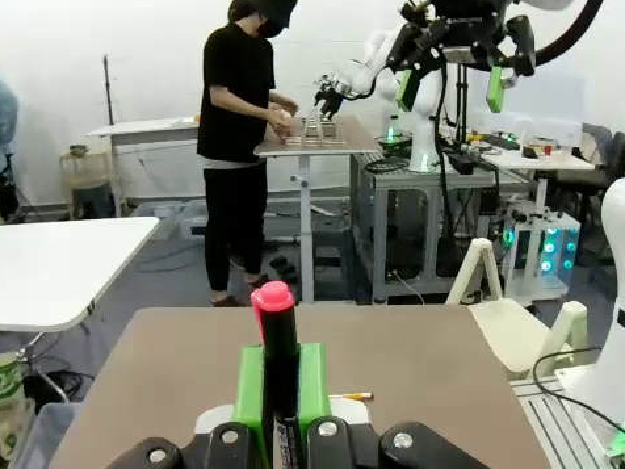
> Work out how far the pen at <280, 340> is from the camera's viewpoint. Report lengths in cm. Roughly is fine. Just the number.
14
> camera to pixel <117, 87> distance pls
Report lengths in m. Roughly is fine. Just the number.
3.92
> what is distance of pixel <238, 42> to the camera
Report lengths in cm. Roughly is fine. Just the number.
208
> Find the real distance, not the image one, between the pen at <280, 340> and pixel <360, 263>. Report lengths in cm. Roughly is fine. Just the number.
253
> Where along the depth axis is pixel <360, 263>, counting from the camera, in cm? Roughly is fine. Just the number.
265
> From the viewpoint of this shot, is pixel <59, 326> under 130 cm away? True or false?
true
